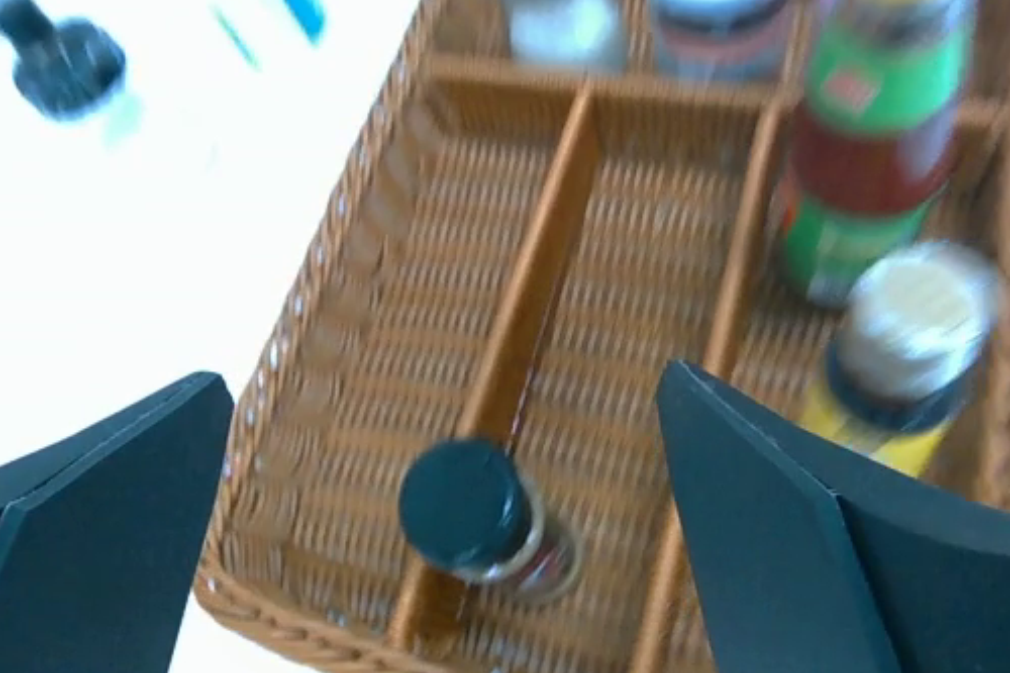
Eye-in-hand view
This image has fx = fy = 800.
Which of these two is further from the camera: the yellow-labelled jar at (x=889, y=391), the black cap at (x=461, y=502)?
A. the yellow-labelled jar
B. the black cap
B. the black cap
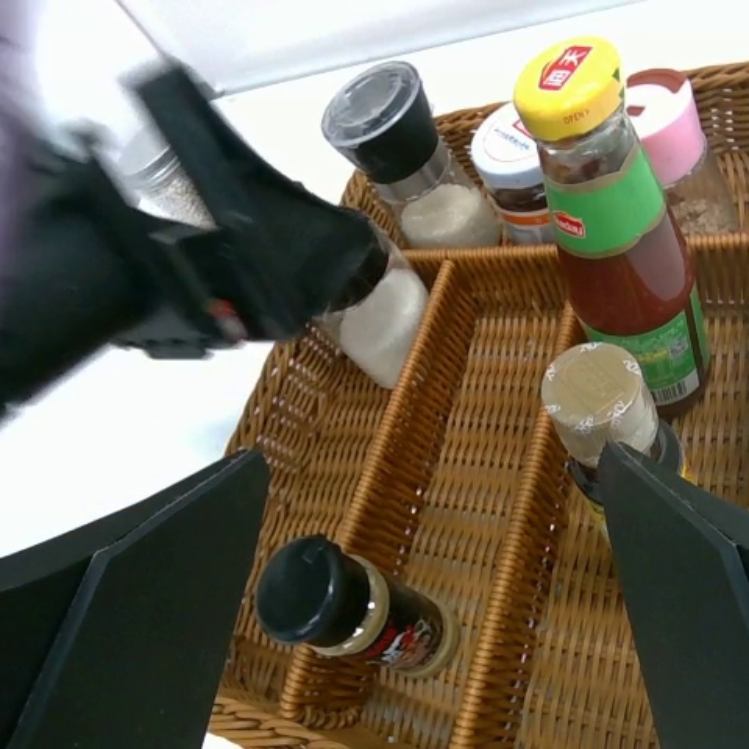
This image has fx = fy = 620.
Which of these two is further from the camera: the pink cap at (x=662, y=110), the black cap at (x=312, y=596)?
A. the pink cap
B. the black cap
A. the pink cap
